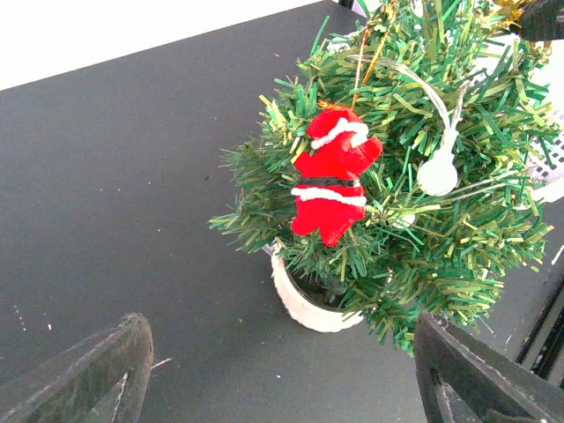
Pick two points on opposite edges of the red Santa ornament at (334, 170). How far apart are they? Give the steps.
Physical size ≈ 5.0 cm
Edge pixels: (319, 229), (351, 111)
Size in pixels = √((351 - 319)² + (229 - 111)²) = 122 px
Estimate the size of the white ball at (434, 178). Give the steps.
Physical size ≈ 1.5 cm
Edge pixels: (421, 188), (453, 166)
Size in pixels = √((453 - 421)² + (188 - 166)²) = 39 px
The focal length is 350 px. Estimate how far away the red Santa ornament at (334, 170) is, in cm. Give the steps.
Distance from the camera = focal length · physical size / size in pixels = 350 · 5.0 / 122 = 14.3 cm
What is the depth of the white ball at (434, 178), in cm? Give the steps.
Distance from the camera = focal length · physical size / size in pixels = 350 · 1.5 / 39 = 13.5 cm
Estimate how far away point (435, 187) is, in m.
0.14
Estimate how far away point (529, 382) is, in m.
0.06
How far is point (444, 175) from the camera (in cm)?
13.6
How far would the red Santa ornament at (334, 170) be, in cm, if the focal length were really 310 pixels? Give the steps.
Distance from the camera = focal length · physical size / size in pixels = 310 · 5.0 / 122 = 12.7 cm
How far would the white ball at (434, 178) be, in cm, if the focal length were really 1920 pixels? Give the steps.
Distance from the camera = focal length · physical size / size in pixels = 1920 · 1.5 / 39 = 73.8 cm
